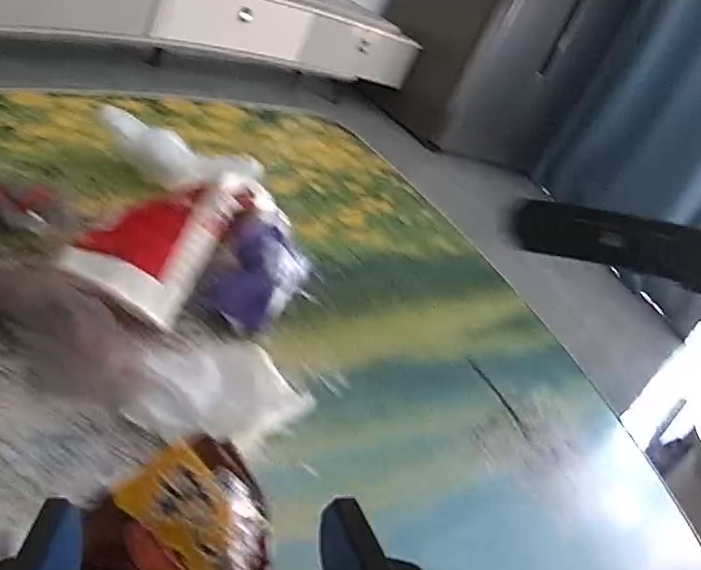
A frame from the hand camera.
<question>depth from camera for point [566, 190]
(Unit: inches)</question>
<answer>110.6 in.</answer>
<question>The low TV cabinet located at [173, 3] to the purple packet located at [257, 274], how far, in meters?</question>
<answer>1.645 m.</answer>
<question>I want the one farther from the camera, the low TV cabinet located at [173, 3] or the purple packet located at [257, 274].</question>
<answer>The low TV cabinet.</answer>
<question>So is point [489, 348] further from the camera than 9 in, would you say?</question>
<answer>Yes.</answer>
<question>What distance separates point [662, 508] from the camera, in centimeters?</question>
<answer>35.2 cm.</answer>
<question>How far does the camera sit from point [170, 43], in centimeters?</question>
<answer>168.5 cm.</answer>
